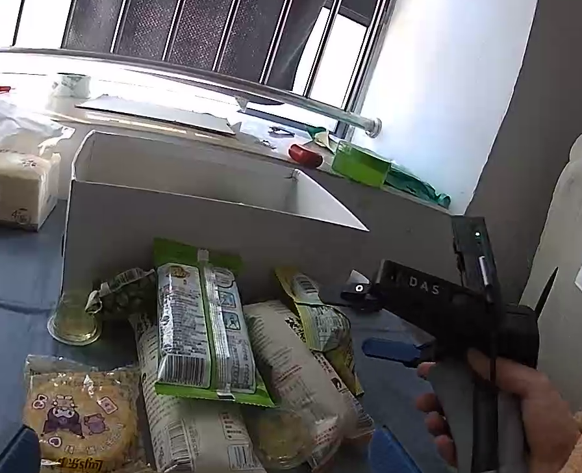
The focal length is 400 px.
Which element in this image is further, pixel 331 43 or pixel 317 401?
pixel 331 43

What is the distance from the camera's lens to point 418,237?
0.785 meters

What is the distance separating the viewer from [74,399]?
0.203 meters

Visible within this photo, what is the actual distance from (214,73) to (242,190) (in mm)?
522

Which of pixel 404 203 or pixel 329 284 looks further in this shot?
pixel 404 203

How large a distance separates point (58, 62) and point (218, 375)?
34.33 inches

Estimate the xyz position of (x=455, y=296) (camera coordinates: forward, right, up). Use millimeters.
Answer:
(234, 104, -33)

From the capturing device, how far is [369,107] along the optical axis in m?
1.164

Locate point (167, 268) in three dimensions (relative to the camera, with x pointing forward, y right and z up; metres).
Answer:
(0.286, -0.091, -0.023)

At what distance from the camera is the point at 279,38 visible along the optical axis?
0.941m

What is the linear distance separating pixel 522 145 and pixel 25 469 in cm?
96.1

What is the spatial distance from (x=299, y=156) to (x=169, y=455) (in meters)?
0.507

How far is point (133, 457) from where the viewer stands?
192 millimetres

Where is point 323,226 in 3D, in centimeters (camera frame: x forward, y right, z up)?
(37.2, 3.1, 1.0)

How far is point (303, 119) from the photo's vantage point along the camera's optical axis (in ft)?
3.826

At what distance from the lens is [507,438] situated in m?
0.201

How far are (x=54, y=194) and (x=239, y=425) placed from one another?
1.287ft

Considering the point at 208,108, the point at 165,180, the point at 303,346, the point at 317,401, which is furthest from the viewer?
the point at 208,108

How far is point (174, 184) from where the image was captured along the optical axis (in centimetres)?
49.6

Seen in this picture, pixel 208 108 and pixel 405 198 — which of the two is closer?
pixel 405 198

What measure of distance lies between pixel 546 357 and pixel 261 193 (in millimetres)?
678

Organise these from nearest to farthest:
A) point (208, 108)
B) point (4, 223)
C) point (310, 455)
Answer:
point (310, 455)
point (4, 223)
point (208, 108)

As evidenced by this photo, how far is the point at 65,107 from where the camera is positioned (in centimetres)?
55.6
